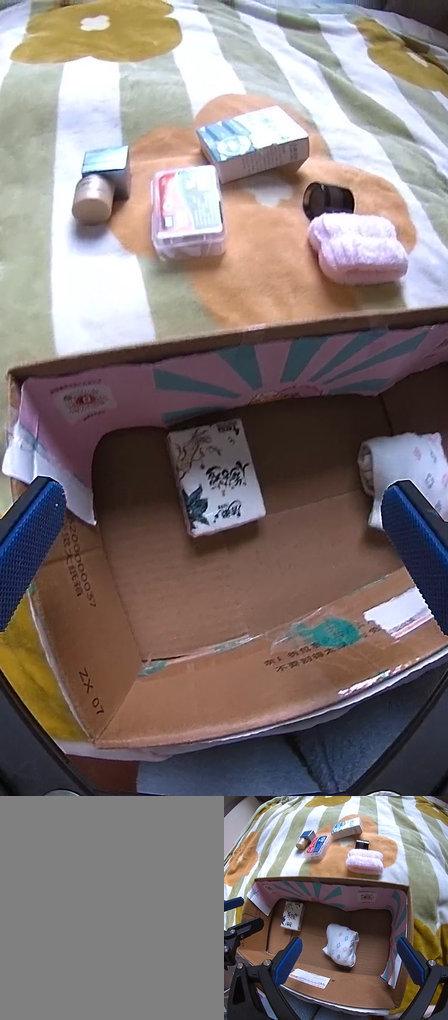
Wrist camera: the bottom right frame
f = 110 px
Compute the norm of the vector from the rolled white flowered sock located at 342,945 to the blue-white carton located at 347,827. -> 27.4 cm
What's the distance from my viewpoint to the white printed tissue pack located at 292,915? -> 21.9 cm
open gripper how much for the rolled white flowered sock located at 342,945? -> 5.3 cm
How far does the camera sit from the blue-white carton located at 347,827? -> 24.3 cm
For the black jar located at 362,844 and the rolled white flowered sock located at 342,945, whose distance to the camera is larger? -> The black jar
